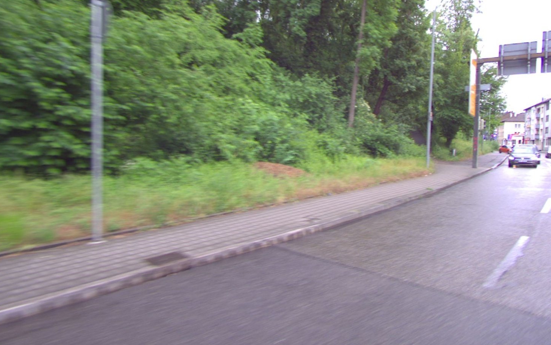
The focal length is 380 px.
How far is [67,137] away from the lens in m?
6.97

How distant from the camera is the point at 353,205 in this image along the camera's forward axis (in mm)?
8592

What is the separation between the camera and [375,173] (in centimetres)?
1286

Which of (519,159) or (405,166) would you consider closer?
(405,166)

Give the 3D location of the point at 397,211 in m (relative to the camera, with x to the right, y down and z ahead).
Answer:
(2.81, 0.86, 8.58)

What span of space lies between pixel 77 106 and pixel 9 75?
155 cm

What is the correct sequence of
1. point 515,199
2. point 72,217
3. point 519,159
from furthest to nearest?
point 519,159 > point 515,199 > point 72,217

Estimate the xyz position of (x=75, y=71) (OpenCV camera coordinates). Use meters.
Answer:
(-3.80, -1.85, 7.20)

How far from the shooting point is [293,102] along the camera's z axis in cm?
1835

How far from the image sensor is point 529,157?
25459 mm

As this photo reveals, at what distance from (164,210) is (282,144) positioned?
7.17 m

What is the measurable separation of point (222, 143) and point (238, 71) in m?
7.23

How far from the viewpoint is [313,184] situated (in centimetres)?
1017

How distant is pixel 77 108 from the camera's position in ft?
22.8

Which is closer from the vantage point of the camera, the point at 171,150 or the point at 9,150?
the point at 9,150

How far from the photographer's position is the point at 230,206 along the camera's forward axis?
7426mm

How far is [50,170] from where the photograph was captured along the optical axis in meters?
7.04

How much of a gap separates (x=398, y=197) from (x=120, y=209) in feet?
21.9

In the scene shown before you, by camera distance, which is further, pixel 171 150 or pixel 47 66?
pixel 171 150

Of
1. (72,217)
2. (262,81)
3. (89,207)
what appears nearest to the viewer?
(72,217)

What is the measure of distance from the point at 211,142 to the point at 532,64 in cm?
2016

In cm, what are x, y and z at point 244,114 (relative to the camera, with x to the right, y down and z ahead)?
(-110, -198, 1334)

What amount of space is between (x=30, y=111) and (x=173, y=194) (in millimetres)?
3113
